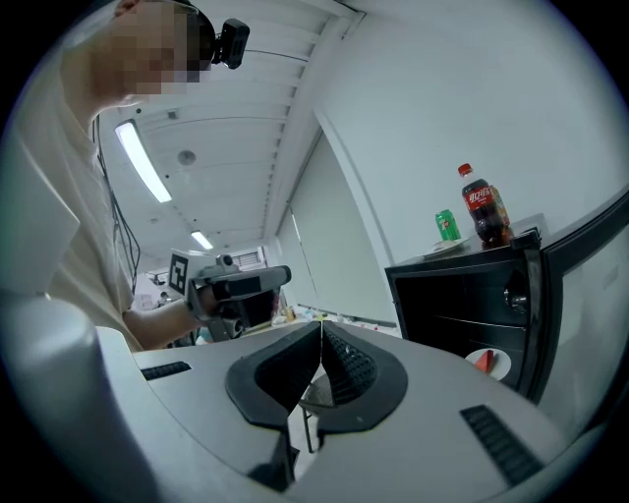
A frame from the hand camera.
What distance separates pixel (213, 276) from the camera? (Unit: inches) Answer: It's about 6.8 in away.
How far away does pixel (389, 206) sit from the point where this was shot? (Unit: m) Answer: 0.750 m, roughly.
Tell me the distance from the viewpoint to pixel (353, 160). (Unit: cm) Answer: 89.6 cm.
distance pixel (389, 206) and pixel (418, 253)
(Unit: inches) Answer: Straight line: 11.4 in.
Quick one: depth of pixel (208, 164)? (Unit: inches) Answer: The depth is 60.9 in.
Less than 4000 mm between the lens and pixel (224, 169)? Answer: yes
